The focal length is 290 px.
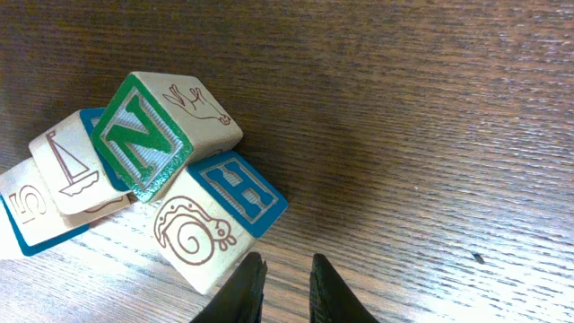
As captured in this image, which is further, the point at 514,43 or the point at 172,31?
the point at 172,31

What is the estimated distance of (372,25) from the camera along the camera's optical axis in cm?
8.8

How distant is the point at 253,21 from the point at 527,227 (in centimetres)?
10.8

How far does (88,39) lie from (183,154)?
0.087 m

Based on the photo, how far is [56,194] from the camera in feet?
0.334

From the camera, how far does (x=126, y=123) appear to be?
0.087 m

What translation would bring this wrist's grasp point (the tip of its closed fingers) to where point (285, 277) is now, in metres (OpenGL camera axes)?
(0.001, -0.012, -0.022)

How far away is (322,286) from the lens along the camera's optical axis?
0.070m

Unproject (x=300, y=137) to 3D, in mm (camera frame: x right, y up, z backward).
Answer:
(5, 8, -103)

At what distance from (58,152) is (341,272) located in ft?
0.359

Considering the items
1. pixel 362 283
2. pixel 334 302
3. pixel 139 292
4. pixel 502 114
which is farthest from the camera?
pixel 139 292

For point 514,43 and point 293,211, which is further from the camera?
point 293,211

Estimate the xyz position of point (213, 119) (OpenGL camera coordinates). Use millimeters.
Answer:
(-24, 14, -98)

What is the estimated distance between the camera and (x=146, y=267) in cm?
14.2

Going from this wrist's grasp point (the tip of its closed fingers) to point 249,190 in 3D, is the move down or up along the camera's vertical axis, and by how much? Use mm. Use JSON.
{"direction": "up", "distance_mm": 25}

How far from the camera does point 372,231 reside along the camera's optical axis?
10.1 centimetres

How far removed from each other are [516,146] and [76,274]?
0.210 m

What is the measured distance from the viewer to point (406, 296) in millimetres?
102

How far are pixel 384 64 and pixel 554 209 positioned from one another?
64 millimetres

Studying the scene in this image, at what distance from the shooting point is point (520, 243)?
0.284ft

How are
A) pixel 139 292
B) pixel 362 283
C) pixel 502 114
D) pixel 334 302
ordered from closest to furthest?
1. pixel 334 302
2. pixel 502 114
3. pixel 362 283
4. pixel 139 292

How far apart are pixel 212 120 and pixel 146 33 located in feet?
0.170

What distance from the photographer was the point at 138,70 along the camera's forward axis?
0.393 feet

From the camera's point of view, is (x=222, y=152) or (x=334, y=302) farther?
(x=222, y=152)

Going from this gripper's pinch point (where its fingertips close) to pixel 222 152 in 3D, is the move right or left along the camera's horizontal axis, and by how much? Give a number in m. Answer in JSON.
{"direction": "left", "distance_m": 0.021}

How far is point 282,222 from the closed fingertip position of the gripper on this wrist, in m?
0.020

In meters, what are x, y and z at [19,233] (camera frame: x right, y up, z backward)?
(-0.109, -0.030, -0.119)
